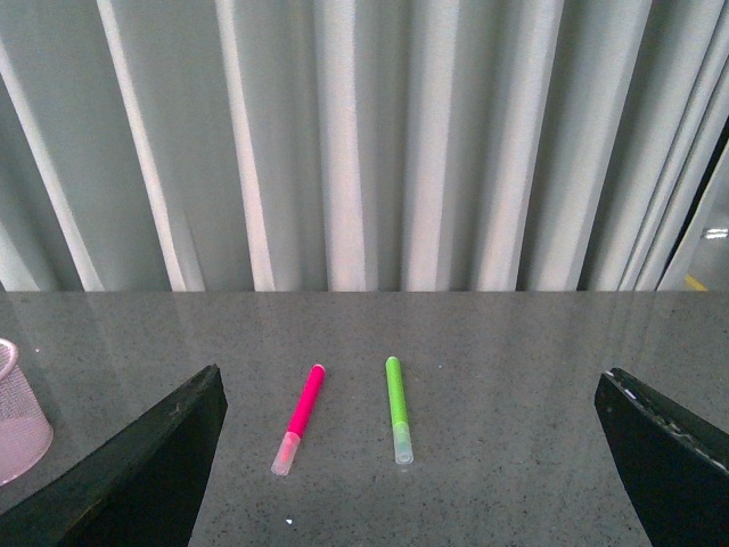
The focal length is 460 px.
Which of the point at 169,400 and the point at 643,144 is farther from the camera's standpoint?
the point at 643,144

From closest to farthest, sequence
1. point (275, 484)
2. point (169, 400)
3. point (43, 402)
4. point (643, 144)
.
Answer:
point (169, 400) → point (275, 484) → point (43, 402) → point (643, 144)

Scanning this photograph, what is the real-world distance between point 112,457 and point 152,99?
573 mm

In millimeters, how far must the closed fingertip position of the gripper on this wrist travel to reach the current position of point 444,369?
430

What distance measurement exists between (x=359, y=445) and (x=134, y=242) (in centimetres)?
48.0

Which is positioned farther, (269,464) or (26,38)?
(26,38)

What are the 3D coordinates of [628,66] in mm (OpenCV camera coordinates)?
(291, -235, 497)

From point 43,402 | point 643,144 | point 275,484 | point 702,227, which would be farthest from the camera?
point 702,227

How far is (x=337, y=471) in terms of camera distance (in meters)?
0.40

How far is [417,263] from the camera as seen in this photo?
2.176 feet

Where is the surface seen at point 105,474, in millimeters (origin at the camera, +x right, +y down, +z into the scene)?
(-39, 29, 67)

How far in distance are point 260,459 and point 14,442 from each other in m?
0.21

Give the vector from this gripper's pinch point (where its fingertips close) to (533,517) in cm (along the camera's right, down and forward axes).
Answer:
(12.6, 16.7, 25.6)

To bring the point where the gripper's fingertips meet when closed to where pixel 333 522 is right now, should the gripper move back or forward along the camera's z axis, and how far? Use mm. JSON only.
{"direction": "forward", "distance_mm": 255}

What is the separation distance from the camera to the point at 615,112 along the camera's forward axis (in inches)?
20.59

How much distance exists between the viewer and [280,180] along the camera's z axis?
61.2 centimetres

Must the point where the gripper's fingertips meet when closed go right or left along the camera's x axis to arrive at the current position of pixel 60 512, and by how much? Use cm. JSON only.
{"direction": "left", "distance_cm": 4.9}

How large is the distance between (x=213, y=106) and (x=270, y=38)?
4.56 inches

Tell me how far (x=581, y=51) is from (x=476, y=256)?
0.29 meters

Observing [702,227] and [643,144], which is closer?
[643,144]

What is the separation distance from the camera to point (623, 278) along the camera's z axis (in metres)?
0.66

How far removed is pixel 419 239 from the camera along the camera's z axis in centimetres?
64.0

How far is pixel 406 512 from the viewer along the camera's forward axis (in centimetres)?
36.2

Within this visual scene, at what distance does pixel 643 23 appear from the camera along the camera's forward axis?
47.8 centimetres

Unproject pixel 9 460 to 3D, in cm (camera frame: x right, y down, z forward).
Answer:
(-30.1, 15.4, 38.1)

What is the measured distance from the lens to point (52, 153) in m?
0.56

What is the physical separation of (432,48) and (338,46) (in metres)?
0.10
